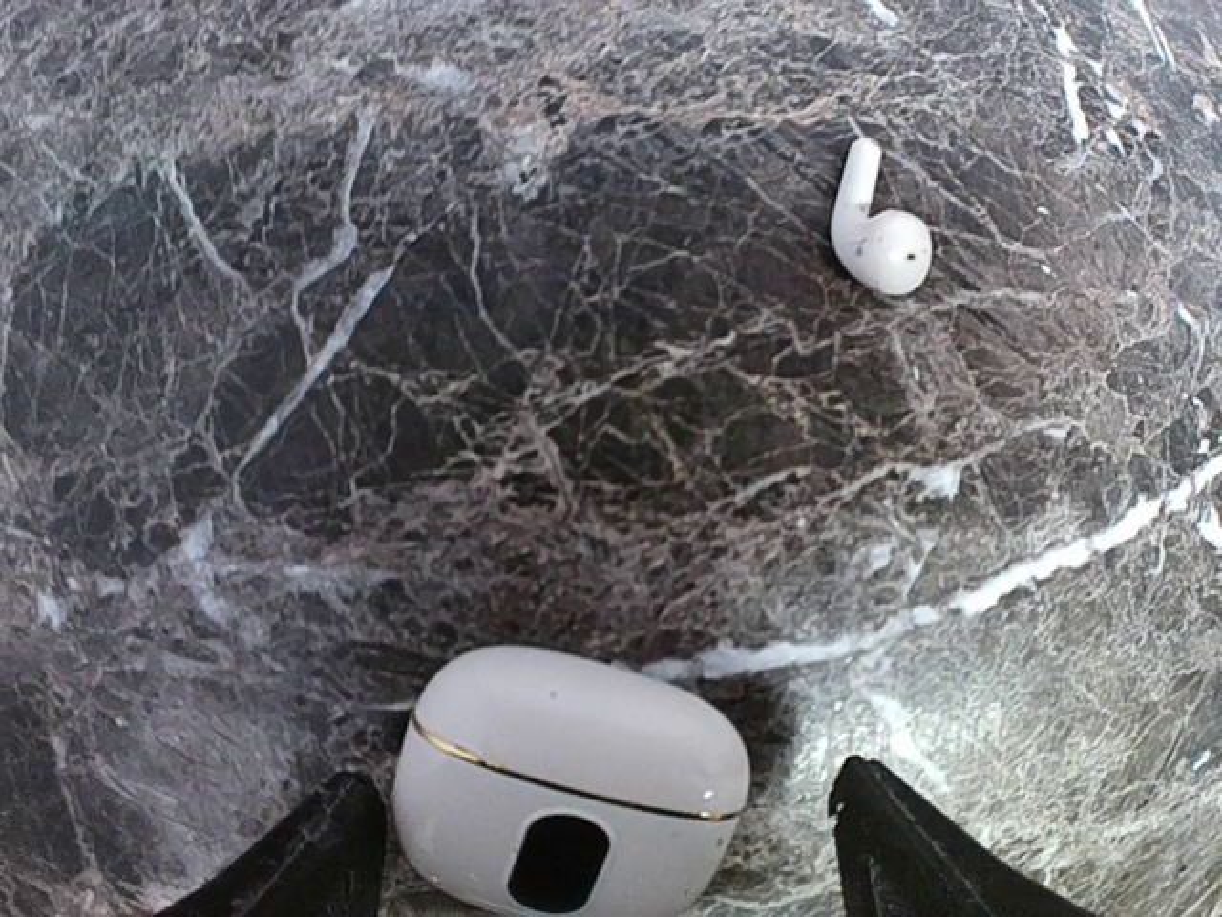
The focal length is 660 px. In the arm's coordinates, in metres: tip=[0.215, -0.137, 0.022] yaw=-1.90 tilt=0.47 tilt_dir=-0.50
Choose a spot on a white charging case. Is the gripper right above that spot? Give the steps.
White charging case: pixel (566, 784)
Where the gripper would land: (611, 808)
Offset right in the image ≈ -0.008 m
Offset up in the image ≈ 0.010 m
Image right, in the arm's axes = (cos(yaw), sin(yaw)) = (cos(-1.90), sin(-1.90)) = (-0.323, -0.946)
Image up, in the arm's axes = (-sin(yaw), cos(yaw)) = (0.946, -0.323)
Move = offset right · image right + offset up · image up = -0.008 · (-0.323, -0.946) + 0.010 · (0.946, -0.323) = (0.012, 0.004) m
New position = tip + move = (0.215, -0.137) + (0.012, 0.004) = (0.227, -0.133) m
Distance to move = √(0.012² + 0.004²) = 0.013 m
Lined up (within 0.02 m)? 0.013 < 0.02, so yes
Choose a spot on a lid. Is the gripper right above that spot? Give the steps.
Lid: pixel (575, 725)
Where the gripper would land: (611, 808)
Offset right in the image ≈ -0.006 m
Offset up in the image ≈ 0.017 m
Image right, in the arm's axes = (cos(yaw), sin(yaw)) = (cos(-1.90), sin(-1.90)) = (-0.323, -0.946)
Image up, in the arm's axes = (-sin(yaw), cos(yaw)) = (0.946, -0.323)
Move = offset right · image right + offset up · image up = -0.006 · (-0.323, -0.946) + 0.017 · (0.946, -0.323) = (0.018, 0.000) m
New position = tip + move = (0.215, -0.137) + (0.018, 0.000) = (0.233, -0.137) m
Distance to move = √(0.018² + 0.000²) = 0.018 m
Lined up (within 0.02 m)? 0.018 < 0.02, so yes
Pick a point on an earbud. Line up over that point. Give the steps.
Earbud: pixel (884, 249)
Where the gripper would land: (611, 808)
Offset right in the image ≈ 0.047 m
Offset up in the image ≈ 0.088 m
Image right, in the arm's axes = (cos(yaw), sin(yaw)) = (cos(-1.90), sin(-1.90)) = (-0.323, -0.946)
Image up, in the arm's axes = (-sin(yaw), cos(yaw)) = (0.946, -0.323)
Move = offset right · image right + offset up · image up = 0.047 · (-0.323, -0.946) + 0.088 · (0.946, -0.323) = (0.068, -0.073) m
New position = tip + move = (0.215, -0.137) + (0.068, -0.073) = (0.283, -0.210) m
Distance to move = √(0.068² + (-0.073)²) = 0.100 m
Already lined up (within 0.02 m)? 0.100 ≥ 0.02, so no
